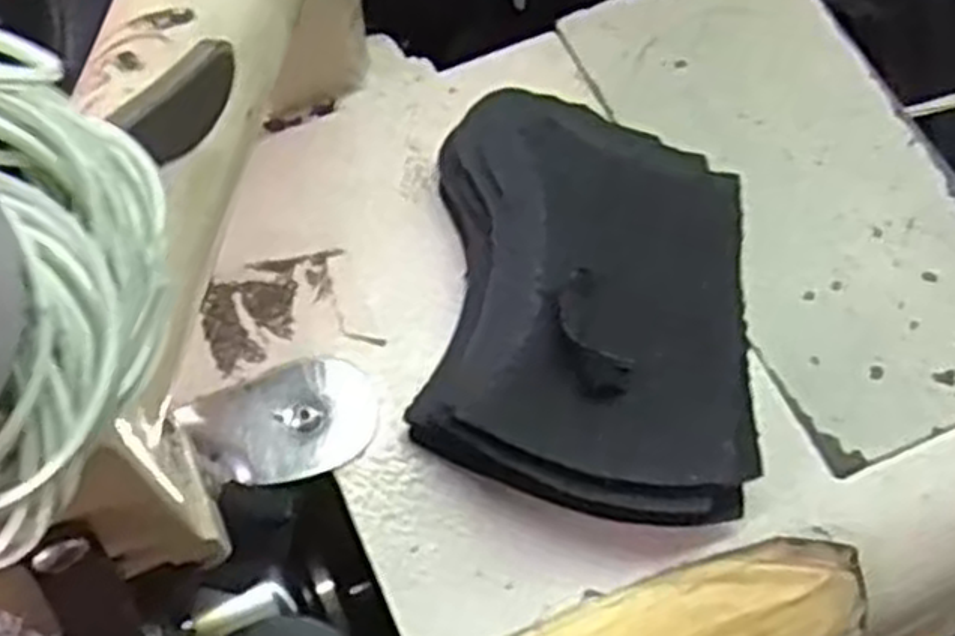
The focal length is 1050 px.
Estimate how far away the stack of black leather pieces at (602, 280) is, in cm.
31.0
